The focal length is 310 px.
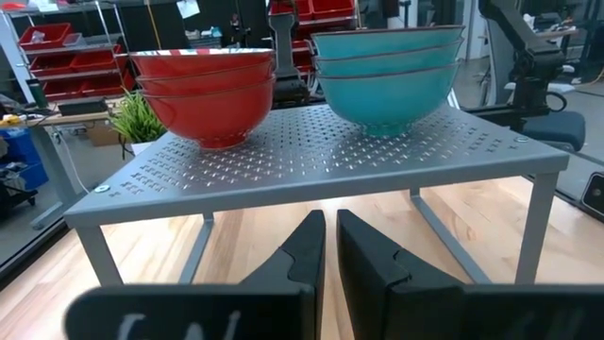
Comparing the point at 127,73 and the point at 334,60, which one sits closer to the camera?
the point at 334,60

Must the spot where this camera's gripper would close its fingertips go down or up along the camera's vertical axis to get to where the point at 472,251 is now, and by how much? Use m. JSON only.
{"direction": "down", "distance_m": 0.069}

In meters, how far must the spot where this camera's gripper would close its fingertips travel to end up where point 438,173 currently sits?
0.114

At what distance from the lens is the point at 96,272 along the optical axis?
21.0 cm

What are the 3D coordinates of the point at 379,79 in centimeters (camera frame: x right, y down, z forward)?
(5.2, -6.4, 21.1)

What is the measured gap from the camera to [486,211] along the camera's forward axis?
41.0cm

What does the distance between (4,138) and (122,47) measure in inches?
76.92

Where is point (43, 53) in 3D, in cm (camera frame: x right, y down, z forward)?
(-342.9, -157.4, 397.5)

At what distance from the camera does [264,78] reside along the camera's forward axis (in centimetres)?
24.9

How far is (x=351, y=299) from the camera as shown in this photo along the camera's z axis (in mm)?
87

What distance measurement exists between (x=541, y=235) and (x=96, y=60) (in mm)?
5144

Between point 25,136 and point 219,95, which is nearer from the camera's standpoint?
point 219,95

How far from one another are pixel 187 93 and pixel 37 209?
3.295 m

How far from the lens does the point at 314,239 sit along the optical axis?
8.0 centimetres

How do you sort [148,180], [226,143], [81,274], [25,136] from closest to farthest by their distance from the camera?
[148,180]
[226,143]
[81,274]
[25,136]

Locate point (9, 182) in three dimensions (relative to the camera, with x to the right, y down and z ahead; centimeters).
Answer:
(-261.5, 8.5, 268.3)

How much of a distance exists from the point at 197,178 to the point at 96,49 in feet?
16.228

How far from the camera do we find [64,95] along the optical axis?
4.183 metres

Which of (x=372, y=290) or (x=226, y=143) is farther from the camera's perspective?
(x=226, y=143)

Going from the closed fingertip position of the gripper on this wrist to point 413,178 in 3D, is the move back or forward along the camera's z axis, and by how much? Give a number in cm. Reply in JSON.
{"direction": "forward", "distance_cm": 8.5}

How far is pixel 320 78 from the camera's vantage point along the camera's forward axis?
25.1cm

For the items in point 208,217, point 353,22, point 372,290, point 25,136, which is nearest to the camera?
point 372,290

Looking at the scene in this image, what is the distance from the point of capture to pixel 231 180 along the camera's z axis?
20.7 centimetres

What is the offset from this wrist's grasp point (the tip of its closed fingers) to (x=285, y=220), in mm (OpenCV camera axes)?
(-38, 49, 329)

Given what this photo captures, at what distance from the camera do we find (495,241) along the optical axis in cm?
35.2

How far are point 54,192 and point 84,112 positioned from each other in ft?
4.809

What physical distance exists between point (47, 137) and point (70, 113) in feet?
2.353
